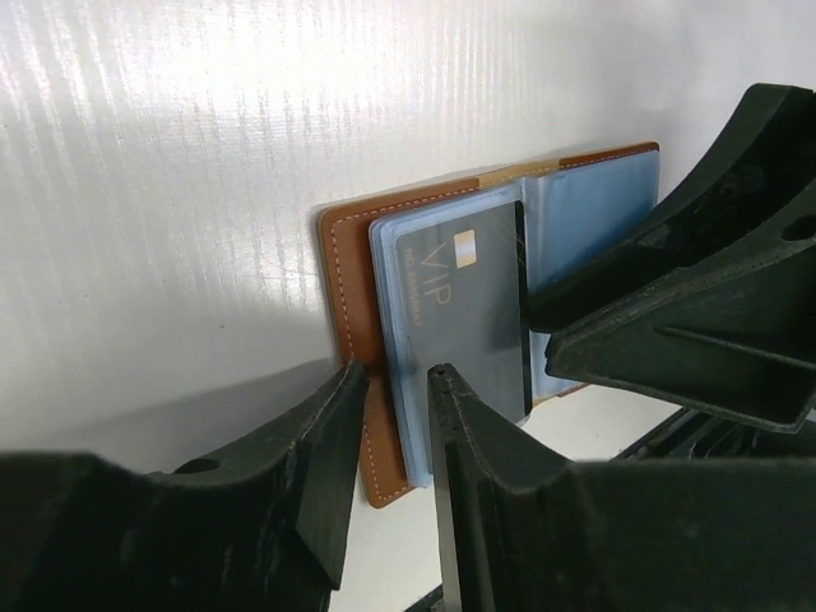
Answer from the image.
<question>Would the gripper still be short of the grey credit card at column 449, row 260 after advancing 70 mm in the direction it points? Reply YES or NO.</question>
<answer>NO</answer>
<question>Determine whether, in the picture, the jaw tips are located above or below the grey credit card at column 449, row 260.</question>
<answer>In the picture, the jaw tips are below the grey credit card at column 449, row 260.</answer>
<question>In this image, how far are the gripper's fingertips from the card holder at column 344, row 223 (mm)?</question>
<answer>46 mm from the fingertips.</answer>
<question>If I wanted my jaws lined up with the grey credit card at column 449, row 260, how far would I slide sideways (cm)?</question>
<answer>It's 1.8 cm right.</answer>
